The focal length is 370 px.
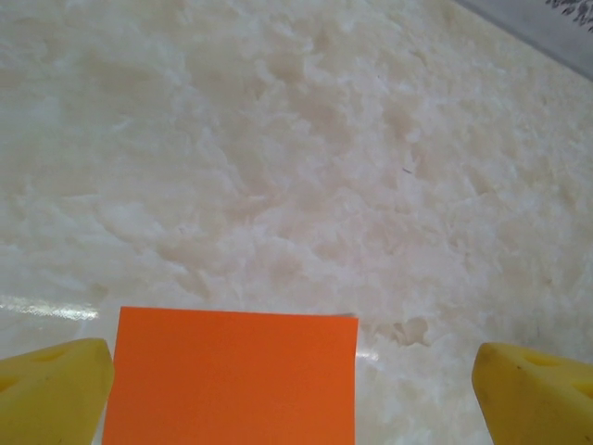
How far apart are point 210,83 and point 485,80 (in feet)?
1.171

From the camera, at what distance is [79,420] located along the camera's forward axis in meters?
0.081

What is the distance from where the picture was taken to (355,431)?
0.984 ft

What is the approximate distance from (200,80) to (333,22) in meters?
0.166

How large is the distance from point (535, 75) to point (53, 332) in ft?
2.076

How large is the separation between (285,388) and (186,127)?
0.731 ft

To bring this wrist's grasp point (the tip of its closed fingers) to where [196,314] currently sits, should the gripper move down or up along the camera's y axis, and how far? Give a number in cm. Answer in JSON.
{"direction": "down", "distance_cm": 3.2}

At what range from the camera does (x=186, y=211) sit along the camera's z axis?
0.282m

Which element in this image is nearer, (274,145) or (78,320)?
(78,320)

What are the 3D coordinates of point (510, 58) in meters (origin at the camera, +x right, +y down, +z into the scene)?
(0.299, -0.227, 0.491)

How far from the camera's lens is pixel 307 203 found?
1.065 ft

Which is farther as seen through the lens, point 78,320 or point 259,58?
point 259,58

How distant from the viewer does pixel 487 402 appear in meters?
0.088

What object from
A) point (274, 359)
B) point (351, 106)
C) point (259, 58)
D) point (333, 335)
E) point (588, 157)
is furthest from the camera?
point (588, 157)

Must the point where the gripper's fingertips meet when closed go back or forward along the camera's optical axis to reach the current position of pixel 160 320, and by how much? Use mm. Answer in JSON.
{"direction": "forward", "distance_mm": 166}

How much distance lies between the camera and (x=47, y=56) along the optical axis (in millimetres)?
264

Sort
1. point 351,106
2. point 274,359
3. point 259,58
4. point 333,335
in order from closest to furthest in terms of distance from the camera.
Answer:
point 274,359 → point 333,335 → point 259,58 → point 351,106

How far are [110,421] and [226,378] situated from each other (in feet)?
0.260

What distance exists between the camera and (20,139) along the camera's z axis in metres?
0.248

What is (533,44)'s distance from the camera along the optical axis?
0.550 metres

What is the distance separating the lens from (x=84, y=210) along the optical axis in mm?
255

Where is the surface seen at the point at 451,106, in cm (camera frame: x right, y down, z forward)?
(18.9, -14.0, 42.5)

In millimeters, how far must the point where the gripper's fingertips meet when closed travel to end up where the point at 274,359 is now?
206

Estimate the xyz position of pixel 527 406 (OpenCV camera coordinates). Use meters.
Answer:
(0.049, 0.037, 0.074)

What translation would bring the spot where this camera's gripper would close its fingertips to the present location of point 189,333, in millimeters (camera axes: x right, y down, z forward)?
(-75, 44, 172)

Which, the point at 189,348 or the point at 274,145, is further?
the point at 274,145

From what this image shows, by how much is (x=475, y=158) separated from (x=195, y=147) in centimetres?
32.1
